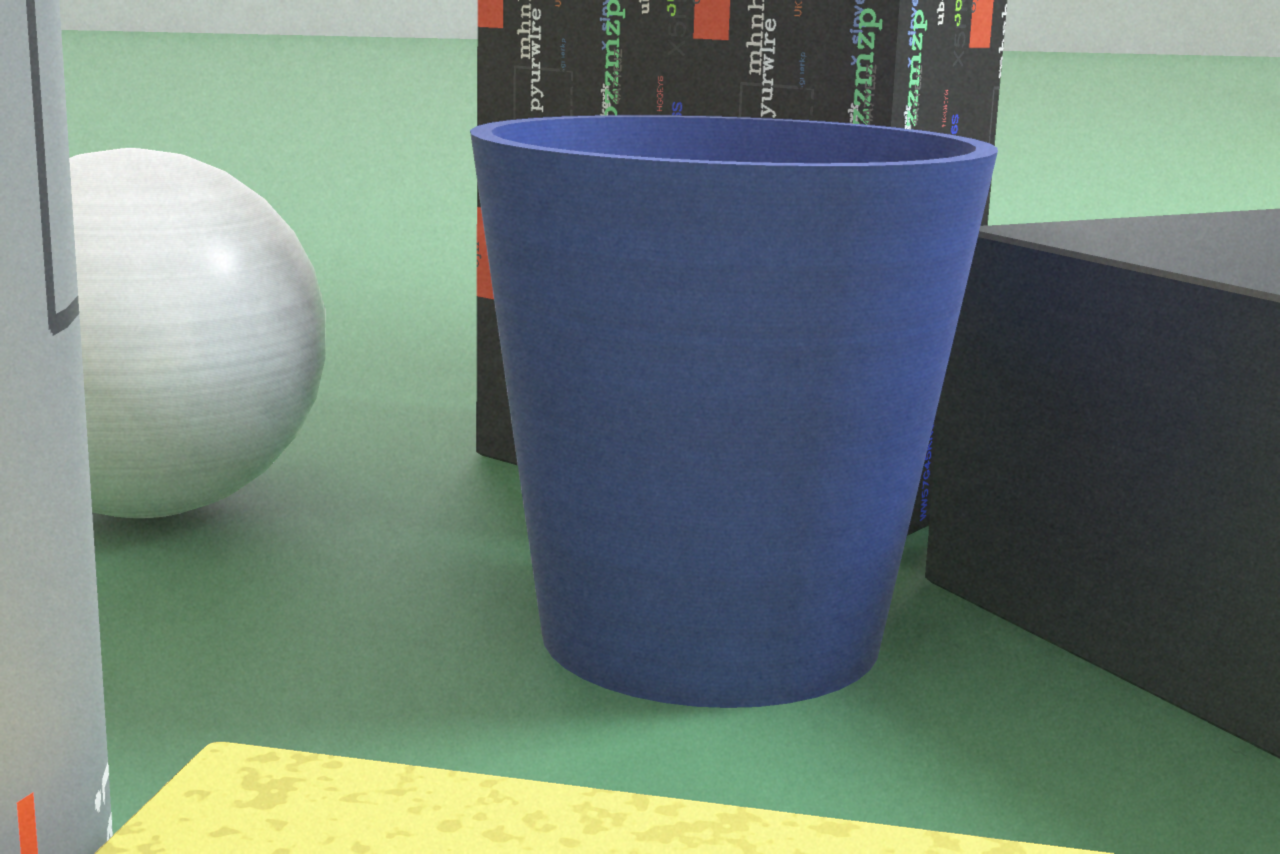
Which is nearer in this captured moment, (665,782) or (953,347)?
(665,782)

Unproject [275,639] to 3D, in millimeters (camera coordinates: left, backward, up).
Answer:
(55, -243, -32)

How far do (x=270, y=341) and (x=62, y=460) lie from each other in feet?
0.458

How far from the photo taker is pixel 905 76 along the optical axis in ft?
0.870

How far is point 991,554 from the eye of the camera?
260 mm

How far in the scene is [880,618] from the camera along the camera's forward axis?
23.5cm

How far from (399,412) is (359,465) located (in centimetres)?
4.3

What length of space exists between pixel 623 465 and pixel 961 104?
0.359 feet

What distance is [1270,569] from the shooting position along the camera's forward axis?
0.212 metres

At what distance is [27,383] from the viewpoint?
5.08 inches

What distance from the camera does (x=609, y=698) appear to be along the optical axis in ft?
0.744

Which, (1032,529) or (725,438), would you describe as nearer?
(725,438)

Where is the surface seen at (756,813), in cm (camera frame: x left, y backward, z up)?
(-1.0, -14.0, -3.4)

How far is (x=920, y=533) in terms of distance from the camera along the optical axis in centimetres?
30.1

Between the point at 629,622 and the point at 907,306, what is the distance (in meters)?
0.058

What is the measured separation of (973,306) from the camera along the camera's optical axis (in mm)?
257

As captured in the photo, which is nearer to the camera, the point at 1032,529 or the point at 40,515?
the point at 40,515
